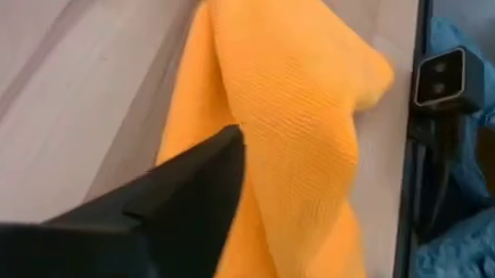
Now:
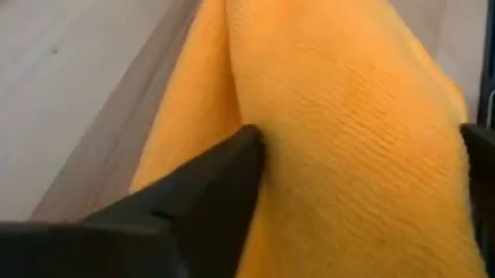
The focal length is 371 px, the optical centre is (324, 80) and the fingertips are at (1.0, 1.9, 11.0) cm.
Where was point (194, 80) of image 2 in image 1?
[194, 72]
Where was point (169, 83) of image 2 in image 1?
[178, 76]
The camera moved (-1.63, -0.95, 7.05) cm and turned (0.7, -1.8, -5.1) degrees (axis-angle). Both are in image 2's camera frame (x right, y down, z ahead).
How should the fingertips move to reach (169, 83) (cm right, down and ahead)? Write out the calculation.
Same point in image 1: (178, 76)
Lens distortion: small
With the camera's turn undone = (178, 76) rotated by (-0.7, 1.8, 5.1) degrees = (192, 68)
Parallax in x = 192 - 169 = 23 px
Pixels from centre = 192 - 324 = -132 px
Depth = (focal length * move right - pixels from centre * move ahead) / parallax = (371 * (-1.63) - (-132) * 7.05) / 23 = (-604.73 - (-930.6)) / 23 = 325.87 / 23 = 14.2 cm
Right of the camera = (x - centre x) * depth / focal length = (169 - 324) * 14.2 / 371 = -5.9 cm
Down from the camera = (y - centre y) * depth / focal length = (83 - 80) * 14.2 / 371 = 0.1 cm
From the fingertips = (right, down, depth) - fingertips = (-5.9, 0.1, 14.2) - (1.0, 1.9, 11.0) = (-6.9, -1.8, 3.2) cm
Would the fingertips close on that exact spot? no
